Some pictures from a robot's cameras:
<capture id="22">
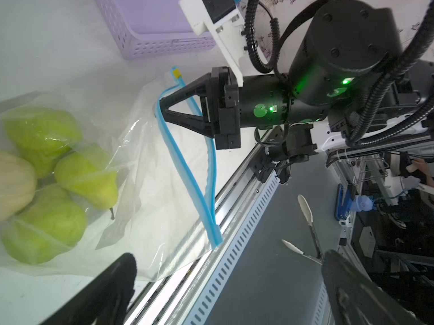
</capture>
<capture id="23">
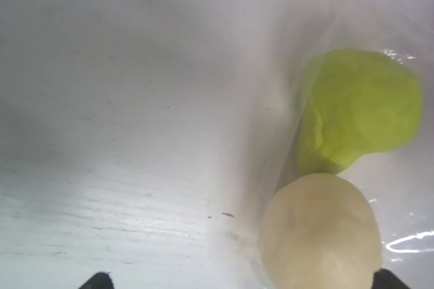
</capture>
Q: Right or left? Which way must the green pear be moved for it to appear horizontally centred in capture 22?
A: right
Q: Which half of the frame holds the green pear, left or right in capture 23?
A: right
